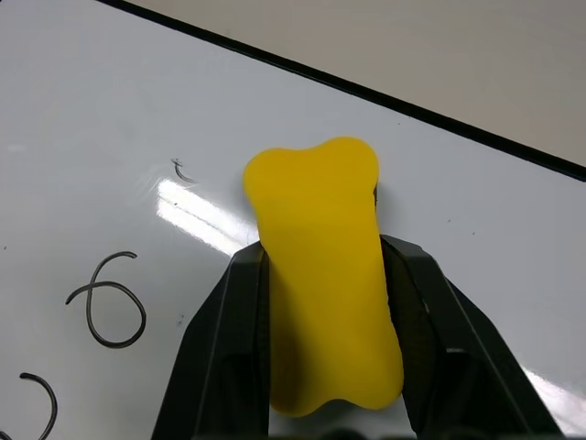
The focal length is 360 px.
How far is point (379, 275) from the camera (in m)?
0.084
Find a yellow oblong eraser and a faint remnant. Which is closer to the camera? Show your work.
Yellow oblong eraser: at (334, 344), depth ≈ 8.2 cm
Faint remnant: at (88, 288), depth ≈ 11.4 cm
Compare the depths: 8.2 < 11.4
Closer to the camera: yellow oblong eraser
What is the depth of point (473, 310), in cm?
6.8
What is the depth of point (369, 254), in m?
0.086
